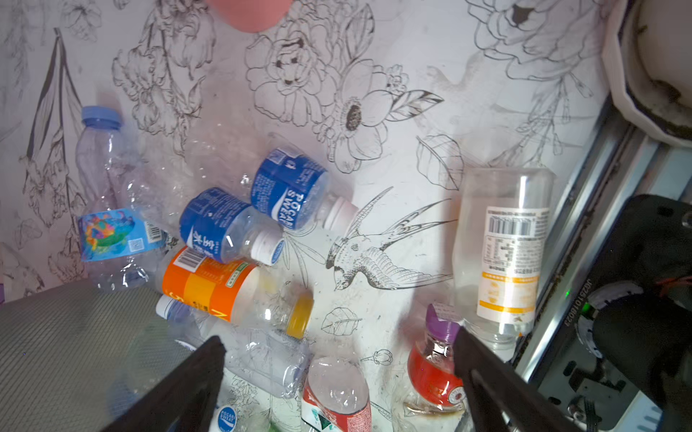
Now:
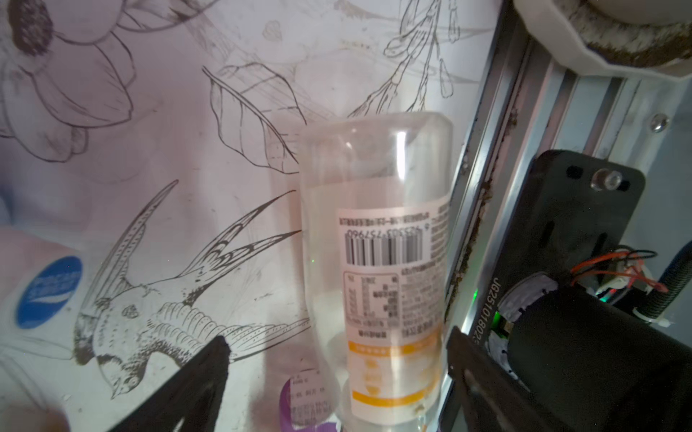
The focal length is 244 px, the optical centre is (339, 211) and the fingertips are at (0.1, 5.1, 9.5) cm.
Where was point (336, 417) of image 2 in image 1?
[464, 319]
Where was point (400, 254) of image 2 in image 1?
[517, 230]
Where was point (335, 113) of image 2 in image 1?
[481, 160]
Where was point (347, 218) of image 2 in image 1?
[492, 210]
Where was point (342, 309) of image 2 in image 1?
[481, 255]
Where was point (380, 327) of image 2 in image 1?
[501, 265]
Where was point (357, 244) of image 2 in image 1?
[496, 222]
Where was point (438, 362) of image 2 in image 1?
[533, 299]
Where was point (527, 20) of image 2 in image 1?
[622, 113]
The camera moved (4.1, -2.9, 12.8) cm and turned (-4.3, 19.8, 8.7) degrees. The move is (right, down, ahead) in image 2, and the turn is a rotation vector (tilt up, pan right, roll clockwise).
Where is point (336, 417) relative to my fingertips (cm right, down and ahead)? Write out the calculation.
In image 1: (464, 319)
Lens distortion: small
Without the rotation = (464, 319) rotated by (4.3, -19.8, -8.7) degrees = (380, 276)
Disparity in y = 276 − 417 = -141 px
Pixels from centre = 276 − 211 = 65 px
Depth = (focal length × move down − pixels from centre × move ahead) ÷ disparity = (244 × (-2.9) − 65 × 12.8) ÷ (-141) = (-707.6 − 832) ÷ (-141) = -1539.6 ÷ (-141) = 10.9 cm
Right of the camera ≈ -0.1 cm
Down from the camera ≈ 8.6 cm
From the fingertips = (right, down, depth) − fingertips = (-0.1, 8.6, 10.9) − (0.1, 5.1, 9.5) = (-0.2, 3.5, 1.4) cm
Between the fingers? no
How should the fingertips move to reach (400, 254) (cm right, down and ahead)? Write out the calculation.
In image 1: (517, 230)
Lens distortion: small
Without the rotation = (517, 230) rotated by (4.3, -19.8, -8.7) degrees = (410, 193)
Disparity in y = 193 − 254 = -61 px
Pixels from centre = 193 − 211 = -18 px
Depth = (focal length × move down − pixels from centre × move ahead) ÷ disparity = (244 × (-2.9) − (-18) × 12.8) ÷ (-61) = (-707.6 − (-230.4)) ÷ (-61) = -477.2 ÷ (-61) = 7.8 cm
Right of the camera = (x − centre x) × depth ÷ focal length = (400 − 339) × 7.8 ÷ 244 = 1.9 cm
Down from the camera = (y − centre y) × depth ÷ focal length = (254 − 211) × 7.8 ÷ 244 = 1.4 cm
From the fingertips = (right, down, depth) − fingertips = (1.9, 1.4, 7.8) − (0.1, 5.1, 9.5) = (1.8, -3.7, -1.7) cm
Between the fingers? no
